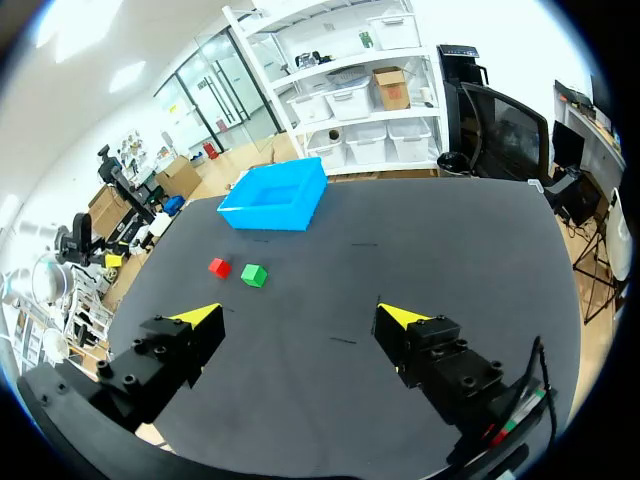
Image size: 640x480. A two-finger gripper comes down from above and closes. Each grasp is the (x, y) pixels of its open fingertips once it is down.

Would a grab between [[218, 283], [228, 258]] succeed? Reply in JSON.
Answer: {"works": true}

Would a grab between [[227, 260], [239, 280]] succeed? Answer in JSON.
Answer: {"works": false, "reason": "slips"}

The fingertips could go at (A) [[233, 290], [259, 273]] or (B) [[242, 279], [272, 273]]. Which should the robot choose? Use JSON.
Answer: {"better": "B", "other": "finger_hits_object"}

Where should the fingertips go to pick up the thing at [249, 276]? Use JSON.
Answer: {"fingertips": [[243, 285], [270, 269]]}

